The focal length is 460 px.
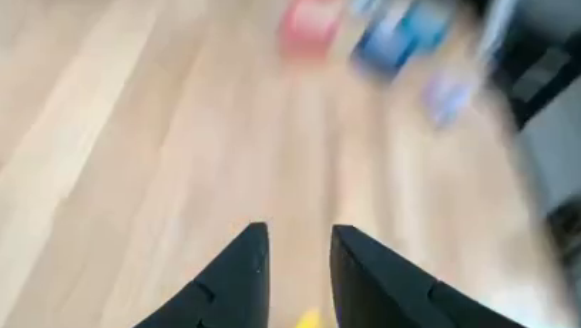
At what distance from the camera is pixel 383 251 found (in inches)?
3.59

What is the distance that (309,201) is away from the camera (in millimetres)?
377

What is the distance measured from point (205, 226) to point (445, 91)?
1.162 feet

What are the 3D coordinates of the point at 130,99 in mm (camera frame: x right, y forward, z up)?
(-132, 370, 53)

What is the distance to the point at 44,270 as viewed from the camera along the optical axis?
26.0 cm

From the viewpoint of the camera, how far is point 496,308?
1.260 feet

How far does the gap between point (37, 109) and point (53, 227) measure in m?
0.10

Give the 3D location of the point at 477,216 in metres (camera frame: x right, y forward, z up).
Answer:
(0.175, 0.448, -0.049)

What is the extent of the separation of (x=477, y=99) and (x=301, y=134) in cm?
28.5

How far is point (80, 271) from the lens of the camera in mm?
268

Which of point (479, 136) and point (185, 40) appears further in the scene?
point (479, 136)

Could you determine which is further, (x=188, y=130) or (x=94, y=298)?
(x=188, y=130)

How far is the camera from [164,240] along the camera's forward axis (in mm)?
304

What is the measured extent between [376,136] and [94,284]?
0.982 ft

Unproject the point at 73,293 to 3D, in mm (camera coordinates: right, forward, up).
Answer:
(-126, 259, -75)

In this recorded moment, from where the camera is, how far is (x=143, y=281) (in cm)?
28.0

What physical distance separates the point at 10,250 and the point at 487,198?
0.42 metres

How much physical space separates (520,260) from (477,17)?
0.45 metres

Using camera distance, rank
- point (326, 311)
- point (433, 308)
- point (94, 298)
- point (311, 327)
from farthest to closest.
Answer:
point (326, 311)
point (311, 327)
point (94, 298)
point (433, 308)

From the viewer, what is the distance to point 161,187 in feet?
1.08

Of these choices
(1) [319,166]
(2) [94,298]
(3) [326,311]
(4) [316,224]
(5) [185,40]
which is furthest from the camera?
(5) [185,40]

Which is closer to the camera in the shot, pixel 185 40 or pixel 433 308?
pixel 433 308

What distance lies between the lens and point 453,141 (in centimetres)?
51.2
